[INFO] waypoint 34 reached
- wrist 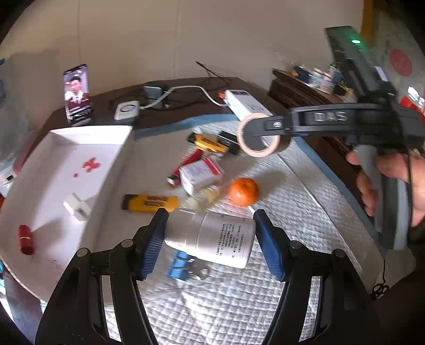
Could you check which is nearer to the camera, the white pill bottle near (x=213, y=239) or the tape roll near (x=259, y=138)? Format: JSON {"estimate": "white pill bottle"}
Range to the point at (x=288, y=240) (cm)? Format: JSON {"estimate_cm": 7.8}
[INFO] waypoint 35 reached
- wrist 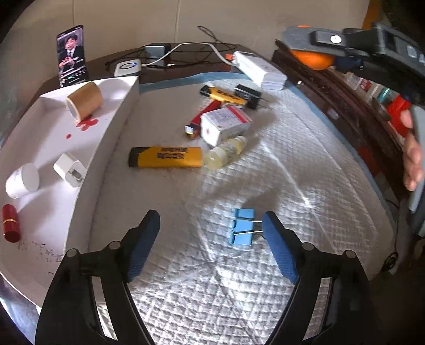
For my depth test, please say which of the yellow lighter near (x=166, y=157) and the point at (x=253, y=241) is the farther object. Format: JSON {"estimate": "yellow lighter near (x=166, y=157)"}
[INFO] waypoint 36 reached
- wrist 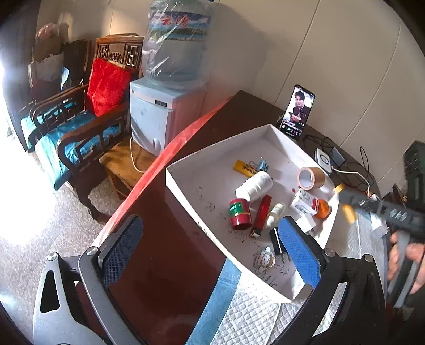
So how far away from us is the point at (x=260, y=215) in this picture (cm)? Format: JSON {"estimate_cm": 23.7}
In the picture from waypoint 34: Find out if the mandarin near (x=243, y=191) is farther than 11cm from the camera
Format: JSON {"estimate": true}
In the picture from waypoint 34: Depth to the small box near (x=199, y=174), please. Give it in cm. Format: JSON {"estimate_cm": 21.2}
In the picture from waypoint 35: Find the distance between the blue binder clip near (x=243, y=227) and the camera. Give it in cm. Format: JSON {"estimate_cm": 13.4}
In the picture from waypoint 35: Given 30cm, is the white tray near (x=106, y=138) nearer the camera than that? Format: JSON {"estimate": true}
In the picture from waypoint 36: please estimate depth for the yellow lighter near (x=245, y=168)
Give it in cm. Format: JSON {"estimate_cm": 30.0}
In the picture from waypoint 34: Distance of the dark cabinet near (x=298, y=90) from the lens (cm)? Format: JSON {"estimate_cm": 64.3}
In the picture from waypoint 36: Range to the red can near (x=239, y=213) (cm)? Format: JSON {"estimate_cm": 21.9}
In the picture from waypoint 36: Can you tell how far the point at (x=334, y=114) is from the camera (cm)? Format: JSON {"estimate_cm": 53.8}
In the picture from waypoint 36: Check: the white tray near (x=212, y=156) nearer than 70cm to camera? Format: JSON {"estimate": true}
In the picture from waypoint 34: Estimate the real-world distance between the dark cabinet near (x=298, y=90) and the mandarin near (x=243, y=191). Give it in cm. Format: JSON {"estimate_cm": 72.2}
